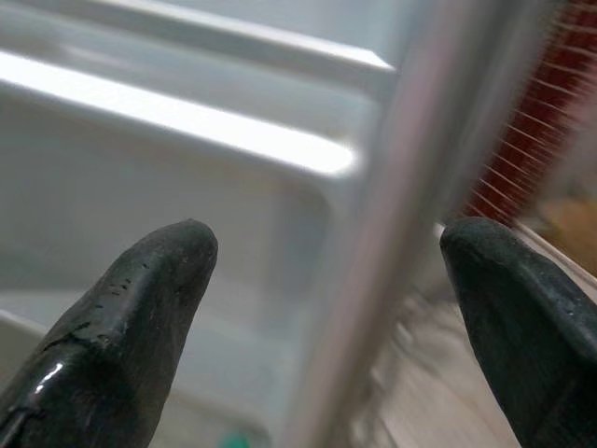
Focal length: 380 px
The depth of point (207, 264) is 9.5 centimetres.
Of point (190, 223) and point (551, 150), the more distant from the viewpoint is point (551, 150).
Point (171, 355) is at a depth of 7.6 centimetres.
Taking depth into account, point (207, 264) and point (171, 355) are 2.5 centimetres apart.
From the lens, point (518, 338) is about 7.0 centimetres away.
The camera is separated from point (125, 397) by 6.1 centimetres.
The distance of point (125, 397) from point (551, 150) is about 109.7 centimetres.
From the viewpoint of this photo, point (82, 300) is 6.2 centimetres away.
